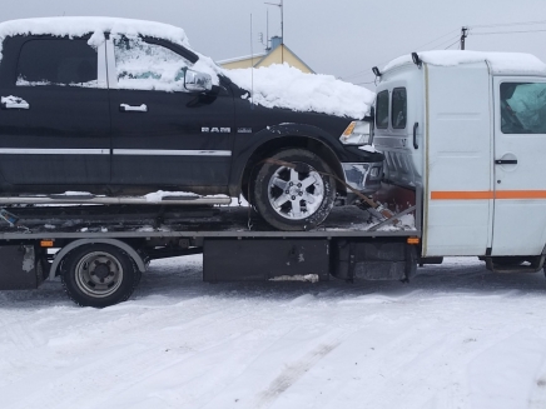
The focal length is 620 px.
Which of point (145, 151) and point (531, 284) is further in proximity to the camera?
point (531, 284)

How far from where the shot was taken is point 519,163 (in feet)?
21.1

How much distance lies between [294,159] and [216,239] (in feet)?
3.75

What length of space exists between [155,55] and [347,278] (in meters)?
3.01

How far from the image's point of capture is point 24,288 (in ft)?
20.1

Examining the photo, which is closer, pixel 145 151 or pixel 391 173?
pixel 145 151

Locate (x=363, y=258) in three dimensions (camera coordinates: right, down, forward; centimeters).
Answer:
(94, 56, 647)

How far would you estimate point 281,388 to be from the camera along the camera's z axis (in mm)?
4272

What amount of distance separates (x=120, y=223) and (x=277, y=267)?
5.53ft

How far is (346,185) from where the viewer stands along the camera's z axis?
20.9 feet

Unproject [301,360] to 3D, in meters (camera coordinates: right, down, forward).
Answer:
(0.22, 1.21, 4.77)

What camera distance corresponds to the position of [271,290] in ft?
23.0

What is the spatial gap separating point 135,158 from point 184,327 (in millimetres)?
1739

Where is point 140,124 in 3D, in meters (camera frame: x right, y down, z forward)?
(-1.30, -0.79, 6.04)

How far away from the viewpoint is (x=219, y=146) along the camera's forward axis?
6.17m

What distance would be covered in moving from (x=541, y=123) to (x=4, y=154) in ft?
17.7

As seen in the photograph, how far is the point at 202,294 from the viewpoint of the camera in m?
6.79

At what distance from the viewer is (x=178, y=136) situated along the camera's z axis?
240 inches

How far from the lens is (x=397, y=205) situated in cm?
690

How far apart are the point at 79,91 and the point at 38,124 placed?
51 cm
